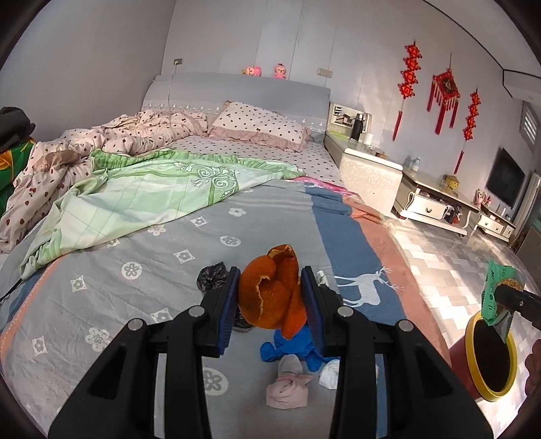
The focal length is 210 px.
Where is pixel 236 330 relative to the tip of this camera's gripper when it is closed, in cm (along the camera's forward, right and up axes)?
(16.1, -5.4, -14.0)

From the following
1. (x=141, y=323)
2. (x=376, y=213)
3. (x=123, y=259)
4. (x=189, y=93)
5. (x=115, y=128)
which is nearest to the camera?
(x=141, y=323)

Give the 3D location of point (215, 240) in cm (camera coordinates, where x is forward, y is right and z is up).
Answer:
(46.4, -12.8, -4.8)

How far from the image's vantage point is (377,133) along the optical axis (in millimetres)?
2071

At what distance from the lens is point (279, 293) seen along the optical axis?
0.11 metres

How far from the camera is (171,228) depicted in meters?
0.47

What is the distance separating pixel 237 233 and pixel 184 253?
139 millimetres

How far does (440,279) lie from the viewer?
3.813 feet

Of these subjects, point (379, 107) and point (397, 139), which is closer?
point (379, 107)

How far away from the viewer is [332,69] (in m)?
1.76

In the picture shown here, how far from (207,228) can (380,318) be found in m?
0.44

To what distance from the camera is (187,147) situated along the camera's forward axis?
1191mm

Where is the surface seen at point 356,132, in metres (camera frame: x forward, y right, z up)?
(1.714, 0.796, 0.811)

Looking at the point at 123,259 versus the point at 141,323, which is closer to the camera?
the point at 141,323

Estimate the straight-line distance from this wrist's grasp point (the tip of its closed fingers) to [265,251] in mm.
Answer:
329

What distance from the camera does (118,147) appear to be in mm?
840

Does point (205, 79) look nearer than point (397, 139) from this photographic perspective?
Yes

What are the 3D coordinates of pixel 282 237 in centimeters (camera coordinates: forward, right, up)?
(50.7, 2.7, -4.4)

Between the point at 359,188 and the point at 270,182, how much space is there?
0.74m

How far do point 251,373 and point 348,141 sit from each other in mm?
1591

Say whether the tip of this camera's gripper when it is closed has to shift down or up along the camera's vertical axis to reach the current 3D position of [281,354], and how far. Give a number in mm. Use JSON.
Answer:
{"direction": "down", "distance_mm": 154}

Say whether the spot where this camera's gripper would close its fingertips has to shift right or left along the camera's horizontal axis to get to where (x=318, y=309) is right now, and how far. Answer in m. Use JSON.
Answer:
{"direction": "right", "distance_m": 0.019}

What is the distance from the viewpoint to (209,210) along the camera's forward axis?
568 millimetres

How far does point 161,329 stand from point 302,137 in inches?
64.03

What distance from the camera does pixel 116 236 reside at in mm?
391

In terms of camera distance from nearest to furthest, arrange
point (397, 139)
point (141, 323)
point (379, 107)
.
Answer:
point (141, 323) < point (379, 107) < point (397, 139)

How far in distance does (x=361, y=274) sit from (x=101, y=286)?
1.748ft
